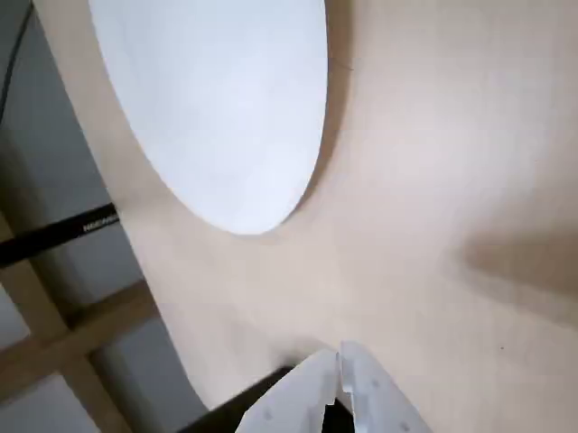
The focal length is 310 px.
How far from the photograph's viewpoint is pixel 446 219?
0.12 meters

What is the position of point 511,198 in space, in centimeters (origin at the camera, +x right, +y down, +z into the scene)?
(7.8, -1.2, 9.9)

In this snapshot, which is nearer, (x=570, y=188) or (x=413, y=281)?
(x=570, y=188)

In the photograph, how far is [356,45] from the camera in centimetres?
11.1

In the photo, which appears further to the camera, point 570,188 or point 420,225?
point 420,225

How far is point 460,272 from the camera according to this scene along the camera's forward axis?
12.0cm

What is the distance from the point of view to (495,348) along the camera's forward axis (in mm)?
122

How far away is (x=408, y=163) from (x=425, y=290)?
0.178ft

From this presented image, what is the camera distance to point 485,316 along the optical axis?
12.0cm

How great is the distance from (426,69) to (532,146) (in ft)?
0.13

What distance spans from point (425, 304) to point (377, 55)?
0.10 metres

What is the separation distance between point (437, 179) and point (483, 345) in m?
0.07

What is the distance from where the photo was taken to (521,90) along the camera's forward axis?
0.09m

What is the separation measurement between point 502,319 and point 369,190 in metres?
0.07

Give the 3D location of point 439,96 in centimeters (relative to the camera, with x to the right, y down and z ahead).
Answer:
(5.6, -4.5, 10.1)

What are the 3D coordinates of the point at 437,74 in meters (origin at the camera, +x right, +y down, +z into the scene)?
(0.055, -0.051, 0.099)

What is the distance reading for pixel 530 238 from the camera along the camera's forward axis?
0.10 metres

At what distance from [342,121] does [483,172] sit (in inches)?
2.07

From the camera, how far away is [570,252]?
9.4 cm

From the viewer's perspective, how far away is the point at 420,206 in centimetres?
11.9

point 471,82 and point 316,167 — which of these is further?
point 316,167
